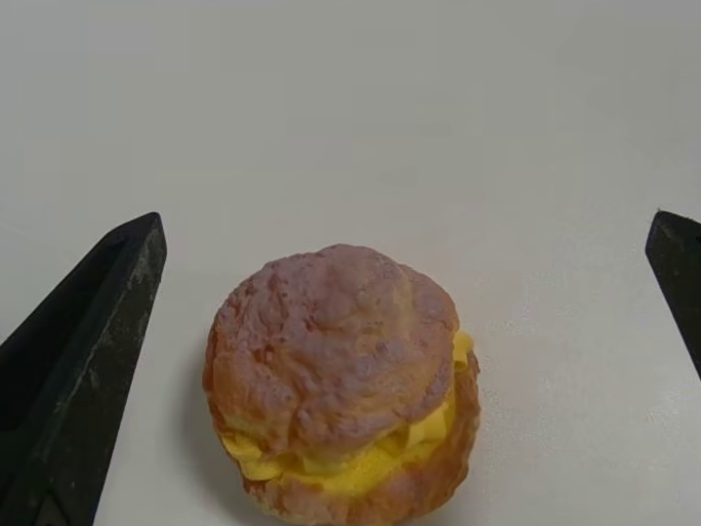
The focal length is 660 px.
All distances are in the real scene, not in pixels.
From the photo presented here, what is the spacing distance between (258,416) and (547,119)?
0.520 feet

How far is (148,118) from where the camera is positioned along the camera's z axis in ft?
0.843

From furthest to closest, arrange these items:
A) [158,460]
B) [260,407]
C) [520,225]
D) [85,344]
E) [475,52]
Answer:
[475,52], [520,225], [158,460], [260,407], [85,344]

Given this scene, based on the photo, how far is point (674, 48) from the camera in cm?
25.5

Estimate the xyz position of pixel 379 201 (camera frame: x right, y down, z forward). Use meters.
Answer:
(0.010, -0.022, 0.236)

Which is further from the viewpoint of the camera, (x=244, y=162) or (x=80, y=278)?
(x=244, y=162)

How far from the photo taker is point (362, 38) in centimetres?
26.7

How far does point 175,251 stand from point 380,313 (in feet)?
0.336

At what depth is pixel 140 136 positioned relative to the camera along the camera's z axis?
0.254m

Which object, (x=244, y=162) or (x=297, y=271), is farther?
(x=244, y=162)

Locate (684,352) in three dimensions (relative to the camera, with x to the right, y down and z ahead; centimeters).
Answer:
(10.5, 2.8, 20.8)

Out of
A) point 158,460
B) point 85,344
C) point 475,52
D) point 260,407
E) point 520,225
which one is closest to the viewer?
point 85,344

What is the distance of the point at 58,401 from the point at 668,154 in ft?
0.735

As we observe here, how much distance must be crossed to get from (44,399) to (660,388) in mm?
183

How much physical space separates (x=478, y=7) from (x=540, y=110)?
0.056 m

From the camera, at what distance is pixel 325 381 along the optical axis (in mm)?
153

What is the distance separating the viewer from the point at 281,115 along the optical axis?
0.254m

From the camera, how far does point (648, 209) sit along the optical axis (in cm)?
22.8

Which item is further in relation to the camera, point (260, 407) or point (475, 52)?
point (475, 52)

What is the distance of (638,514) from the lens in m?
0.190

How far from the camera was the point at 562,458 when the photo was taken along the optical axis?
0.198 metres

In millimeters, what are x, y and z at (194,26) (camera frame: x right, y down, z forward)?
(-66, -100, 275)

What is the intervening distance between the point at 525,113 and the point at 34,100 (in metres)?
0.195
